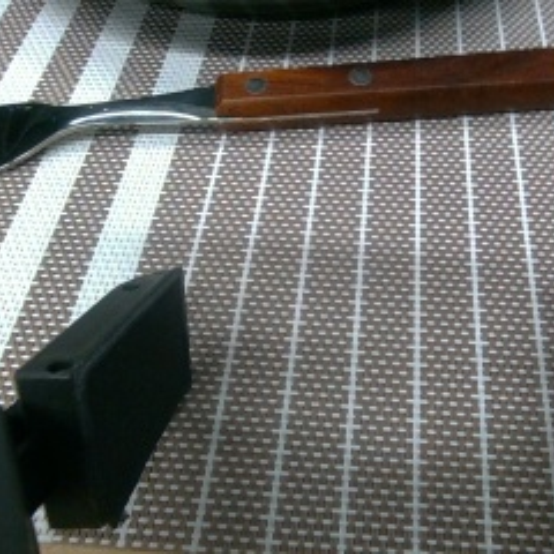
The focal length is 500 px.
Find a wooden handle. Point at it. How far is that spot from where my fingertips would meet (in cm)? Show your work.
Where the fingertips would meet: pixel (373, 305), depth ~ 11.2 cm
Wooden handle: pixel (529, 79), depth ~ 13.0 cm
Forward = object depth - fingertip depth = 13.0 - 11.2 = 1.8 cm
Right of the fingertips ~ 4.2 cm
Down from the fingertips ~ -5.8 cm
Total distance = sqrt(forward**2 + right**2 + down**2) = sqrt(1.8**2 + 4.2**2 + (-5.8)**2) = 7.4 cm
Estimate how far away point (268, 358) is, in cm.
10.3
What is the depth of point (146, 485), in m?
0.092
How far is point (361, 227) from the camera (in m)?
0.118
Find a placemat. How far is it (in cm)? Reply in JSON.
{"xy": [391, 248], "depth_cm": 11.6}
